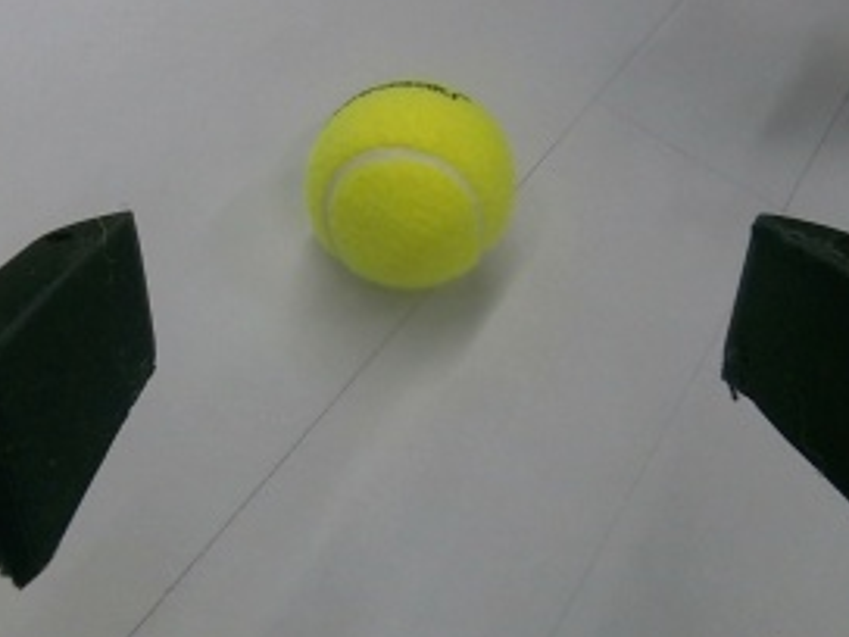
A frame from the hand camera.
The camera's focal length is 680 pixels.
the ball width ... 0.063 m
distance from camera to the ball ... 0.192 m
